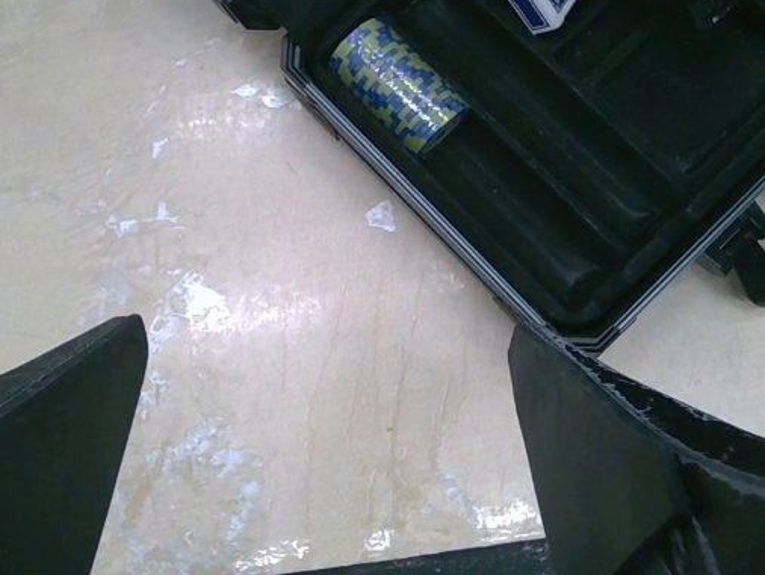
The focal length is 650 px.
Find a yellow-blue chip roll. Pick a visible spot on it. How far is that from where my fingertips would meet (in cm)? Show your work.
Where the fingertips would meet: pixel (326, 332), depth ~ 14.8 cm
Yellow-blue chip roll: pixel (384, 70), depth ~ 32.4 cm
Ahead = object depth - fingertip depth = 32.4 - 14.8 = 17.6 cm
Right of the fingertips ~ 2.0 cm
Down from the fingertips ~ -10.1 cm
Distance = sqrt(ahead**2 + right**2 + down**2) = sqrt(17.6**2 + 2.0**2 + (-10.1)**2) = 20.4 cm
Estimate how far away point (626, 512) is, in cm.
8.4
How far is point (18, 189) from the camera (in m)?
0.375
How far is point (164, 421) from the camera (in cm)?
35.4
